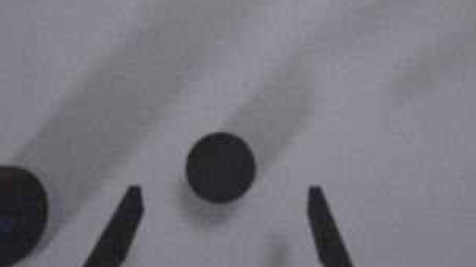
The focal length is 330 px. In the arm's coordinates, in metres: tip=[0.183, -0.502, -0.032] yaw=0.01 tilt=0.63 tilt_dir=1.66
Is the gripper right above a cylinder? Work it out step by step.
Cylinder: at (220, 168)
Spot straight below the gripper: (228, 197)
Offset right in the image ≈ -0.005 m
Offset up in the image ≈ 0.016 m
Image right, in the arm's axes = (cos(yaw), sin(yaw)) = (cos(0.01), sin(0.01)) = (1.000, 0.010)
Image up, in the arm's axes = (-sin(yaw), cos(yaw)) = (-0.010, 1.000)
Move = offset right × image right + offset up × image up = -0.005 × (1.000, 0.010) + 0.016 × (-0.010, 1.000) = (-0.005, 0.016) m
Goal = tip + move = (0.183, -0.502) + (-0.005, 0.016) = (0.178, -0.486) m
Length of the move = √((-0.005)² + 0.016²) = 0.017 m
Lined up (within 0.02 m)? 0.017 < 0.02, so yes
